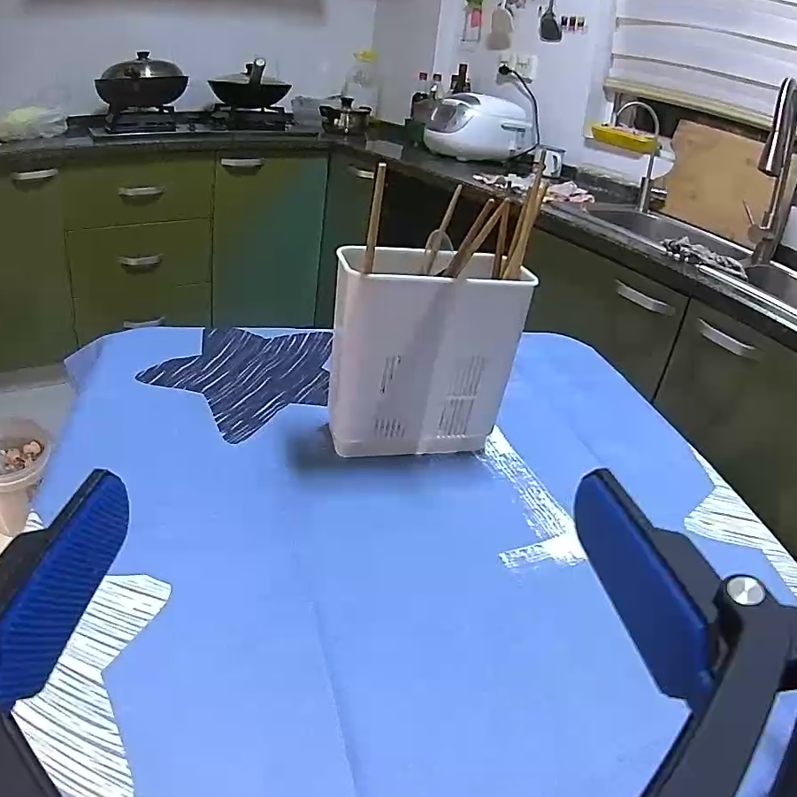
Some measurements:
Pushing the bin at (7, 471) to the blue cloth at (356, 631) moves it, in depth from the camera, closer
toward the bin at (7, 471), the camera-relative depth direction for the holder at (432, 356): farther
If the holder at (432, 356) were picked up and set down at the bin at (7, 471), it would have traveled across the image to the left.
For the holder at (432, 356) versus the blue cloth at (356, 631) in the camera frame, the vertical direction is up.
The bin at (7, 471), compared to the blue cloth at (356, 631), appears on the left side in the image.
